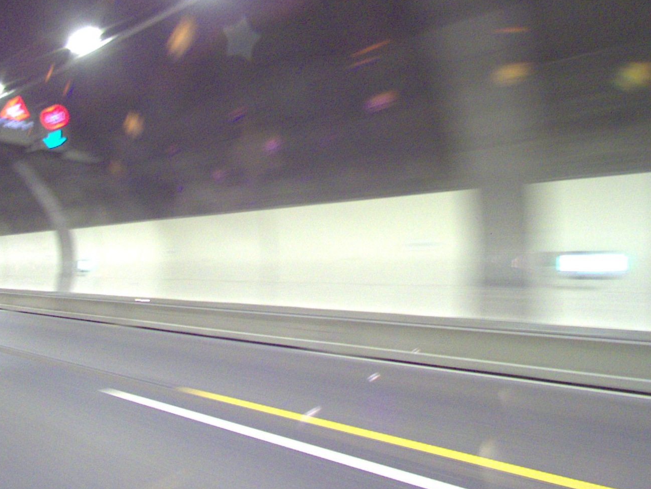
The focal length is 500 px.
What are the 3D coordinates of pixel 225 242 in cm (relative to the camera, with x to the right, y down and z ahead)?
(-345, -8, 1700)

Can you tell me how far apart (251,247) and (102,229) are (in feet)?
28.6

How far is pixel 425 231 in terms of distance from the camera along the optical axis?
13082 mm

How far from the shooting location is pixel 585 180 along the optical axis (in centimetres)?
1108

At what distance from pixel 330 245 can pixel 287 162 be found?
8.71 ft

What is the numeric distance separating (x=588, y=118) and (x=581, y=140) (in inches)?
17.0

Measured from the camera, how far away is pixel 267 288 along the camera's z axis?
1578 centimetres

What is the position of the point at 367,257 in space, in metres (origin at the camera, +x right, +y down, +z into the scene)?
(1.12, 0.34, 13.97)

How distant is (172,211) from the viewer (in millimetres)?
18093

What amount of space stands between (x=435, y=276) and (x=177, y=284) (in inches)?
386

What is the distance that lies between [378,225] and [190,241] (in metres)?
7.63

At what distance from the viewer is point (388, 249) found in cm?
1365

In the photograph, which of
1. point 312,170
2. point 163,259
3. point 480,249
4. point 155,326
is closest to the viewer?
point 155,326

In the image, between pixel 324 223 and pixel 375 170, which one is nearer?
pixel 375 170

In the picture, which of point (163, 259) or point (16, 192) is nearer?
point (163, 259)

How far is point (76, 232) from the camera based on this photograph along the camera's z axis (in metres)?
22.3

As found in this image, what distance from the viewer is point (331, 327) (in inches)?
313

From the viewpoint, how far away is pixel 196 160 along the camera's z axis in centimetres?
1618

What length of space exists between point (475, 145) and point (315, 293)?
5.78m

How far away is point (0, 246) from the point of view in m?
27.2

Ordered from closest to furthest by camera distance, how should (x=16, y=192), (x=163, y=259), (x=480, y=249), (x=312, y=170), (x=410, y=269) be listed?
(x=480, y=249) → (x=410, y=269) → (x=312, y=170) → (x=163, y=259) → (x=16, y=192)

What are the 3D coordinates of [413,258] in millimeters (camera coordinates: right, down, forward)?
(2200, 353, 13238)

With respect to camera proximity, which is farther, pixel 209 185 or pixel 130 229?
pixel 130 229
